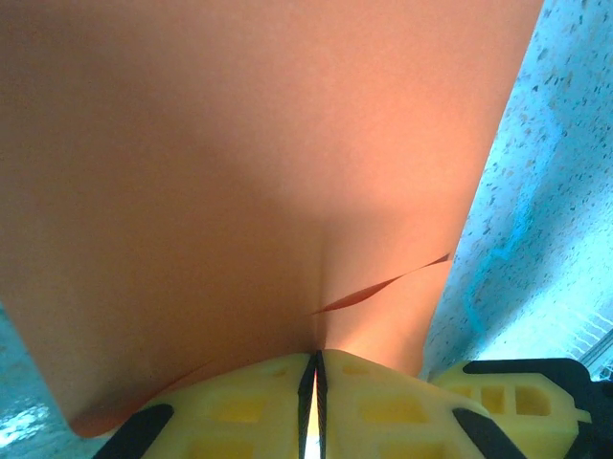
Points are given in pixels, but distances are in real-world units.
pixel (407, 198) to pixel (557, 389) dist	0.091 m
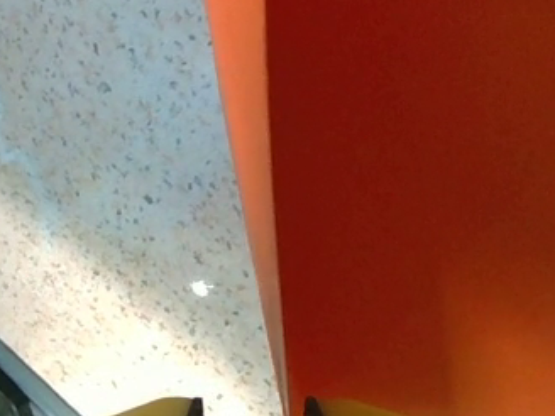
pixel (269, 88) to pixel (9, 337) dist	0.336 m
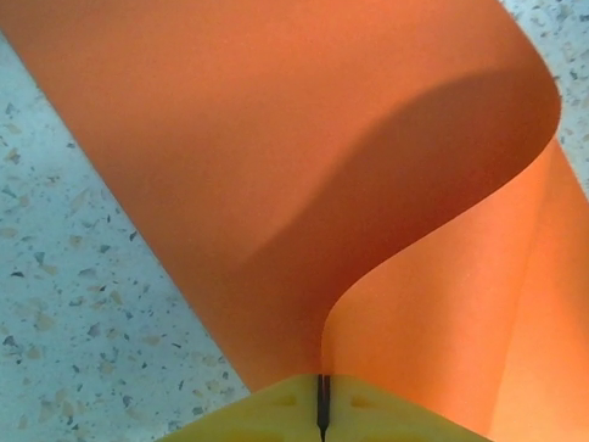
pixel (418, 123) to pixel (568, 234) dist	0.049 m
